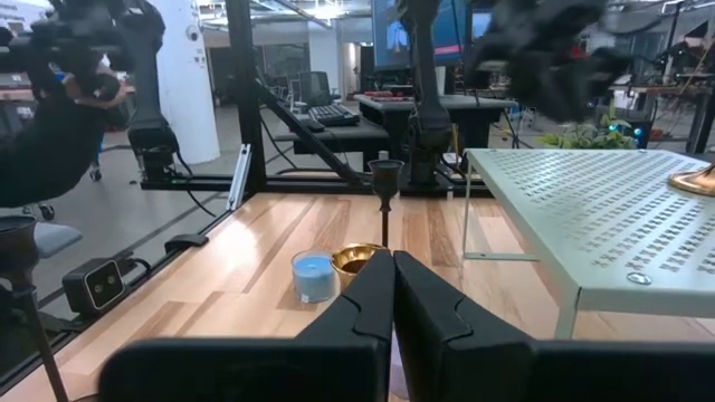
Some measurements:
Question: Quick check: fingertips to the gold holder at <694, 182>, along the approach axis, how far (cm)?
Answer: 18.2 cm

Question: Relative to my gripper, is the gold holder at <694, 182> on the left or the right?
Answer: right

